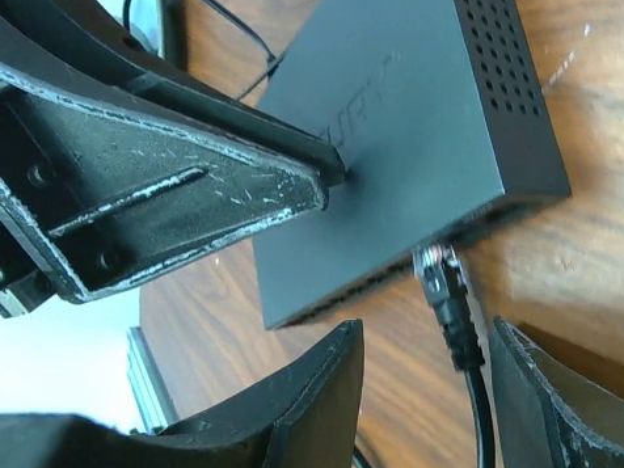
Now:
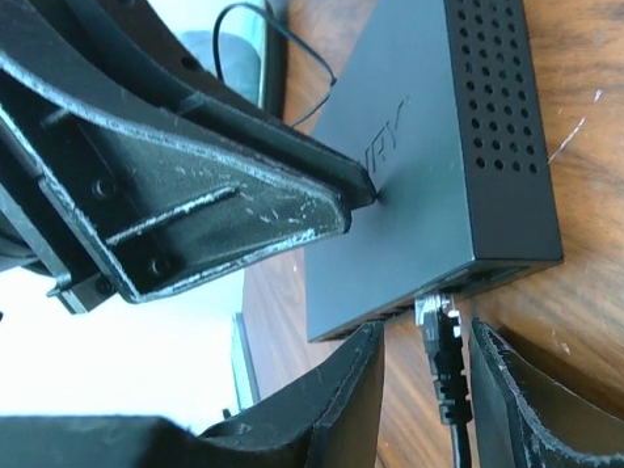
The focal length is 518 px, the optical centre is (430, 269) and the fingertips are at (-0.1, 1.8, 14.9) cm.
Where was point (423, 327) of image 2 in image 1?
[424, 280]
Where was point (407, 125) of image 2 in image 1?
[396, 79]
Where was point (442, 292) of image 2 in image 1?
[444, 242]
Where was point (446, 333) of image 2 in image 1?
[451, 281]
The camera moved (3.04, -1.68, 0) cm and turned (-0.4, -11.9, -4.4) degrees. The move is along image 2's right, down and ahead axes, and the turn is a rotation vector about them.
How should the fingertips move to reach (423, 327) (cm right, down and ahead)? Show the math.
In image 1: (424, 280)
Lens distortion: small
Without the rotation = (424, 280) rotated by (0.4, 11.9, 4.4) degrees = (532, 280)
Parallax in x = 532 - 423 = 109 px
Pixels from centre = 532 - 430 = 102 px
Depth = (focal length * move right - pixels from centre * move ahead) / parallax = (518 * 3.04 - 102 * 0) / 109 = (1574.72 - 0) / 109 = 1574.72 / 109 = 14.4 cm
Right of the camera = (x - centre x) * depth / focal length = (423 - 430) * 14.4 / 518 = -0.2 cm
Down from the camera = (y - centre y) * depth / focal length = (327 - 269) * 14.4 / 518 = 1.6 cm
Offset = (right, down, depth) - fingertips = (-0.2, 1.6, 14.4) - (-0.1, 1.8, 14.9) = (-0.1, -0.2, -0.5) cm
Between the fingers? yes
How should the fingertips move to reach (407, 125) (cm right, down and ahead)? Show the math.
In image 1: (396, 79)
Lens distortion: small
Without the rotation = (396, 79) rotated by (0.4, 11.9, 4.4) degrees = (519, 75)
Parallax in x = 519 - 407 = 112 px
Pixels from centre = 519 - 430 = 89 px
Depth = (focal length * move right - pixels from centre * move ahead) / parallax = (518 * 3.04 - 89 * 0) / 112 = (1574.72 - 0) / 112 = 1574.72 / 112 = 14.1 cm
Right of the camera = (x - centre x) * depth / focal length = (407 - 430) * 14.1 / 518 = -0.6 cm
Down from the camera = (y - centre y) * depth / focal length = (125 - 269) * 14.1 / 518 = -3.9 cm
Offset = (right, down, depth) - fingertips = (-0.6, -3.9, 14.1) - (-0.1, 1.8, 14.9) = (-0.5, -5.7, -0.8) cm
Between the fingers? no
